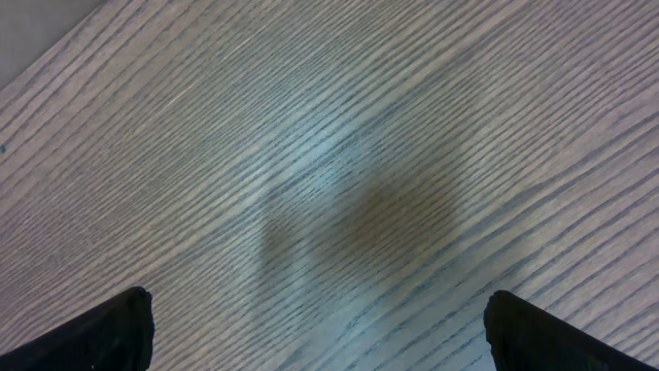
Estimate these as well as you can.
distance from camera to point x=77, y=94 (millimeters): 217
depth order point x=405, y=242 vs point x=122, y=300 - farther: point x=405, y=242
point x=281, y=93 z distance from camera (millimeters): 201
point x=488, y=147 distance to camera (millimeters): 188
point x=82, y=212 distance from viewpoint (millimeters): 217
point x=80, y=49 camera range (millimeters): 217
